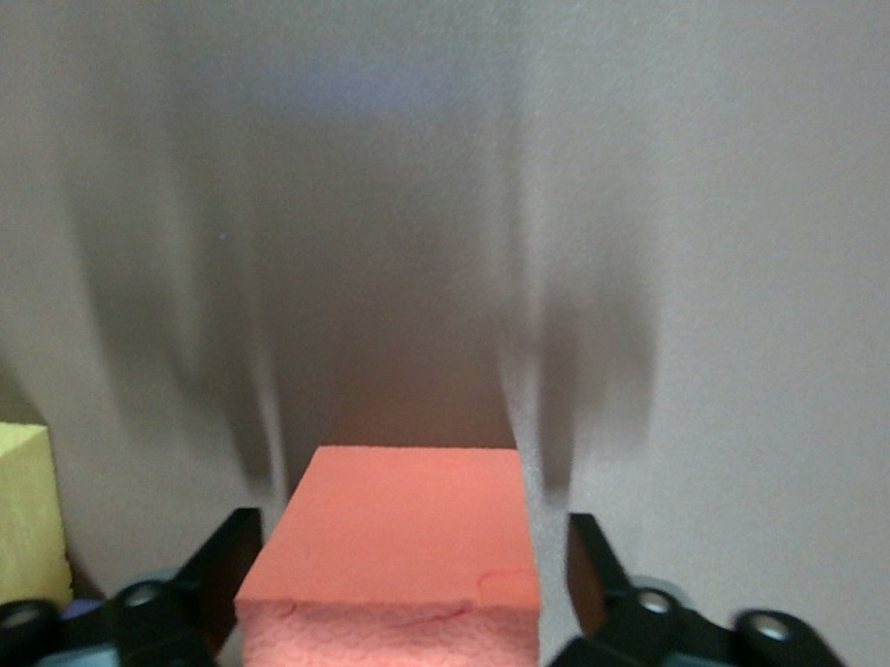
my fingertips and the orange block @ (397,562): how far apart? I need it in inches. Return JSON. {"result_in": 2.2}
